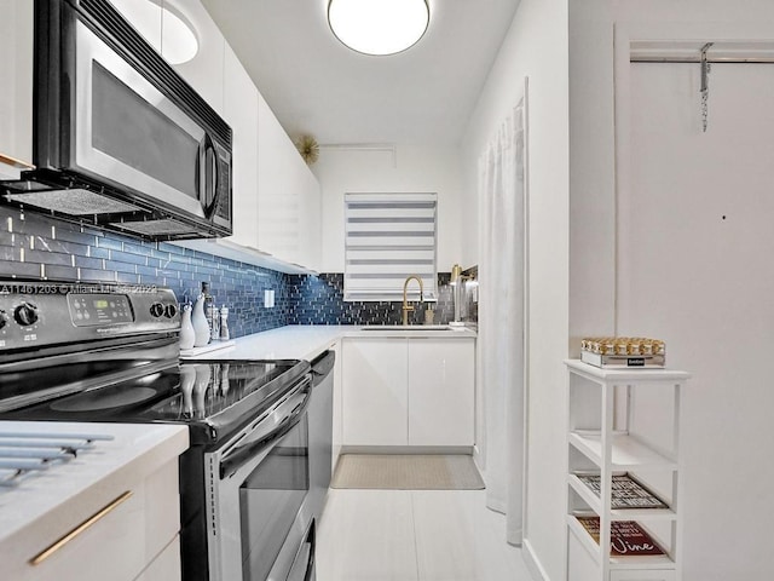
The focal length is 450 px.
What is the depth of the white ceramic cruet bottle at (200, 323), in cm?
201.0
